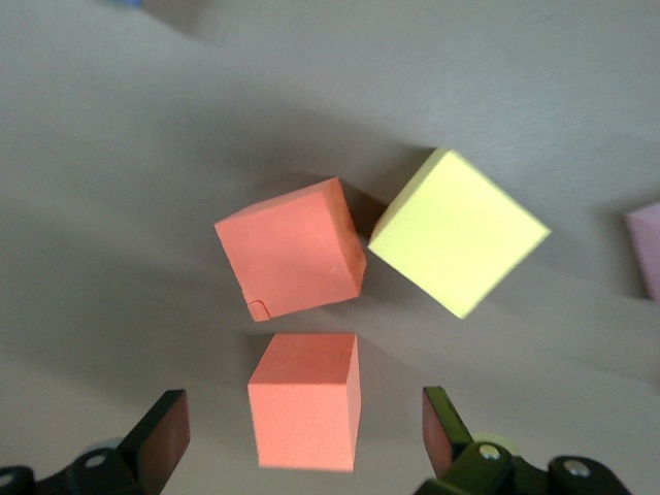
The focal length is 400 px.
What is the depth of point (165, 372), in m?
0.308
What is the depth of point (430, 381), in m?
0.277
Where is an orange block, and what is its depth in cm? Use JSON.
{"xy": [303, 387], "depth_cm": 22.2}
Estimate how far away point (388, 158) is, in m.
0.243
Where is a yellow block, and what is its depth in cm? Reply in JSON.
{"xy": [452, 232], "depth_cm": 18.8}
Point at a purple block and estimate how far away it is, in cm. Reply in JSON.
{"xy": [642, 221], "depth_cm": 21.2}
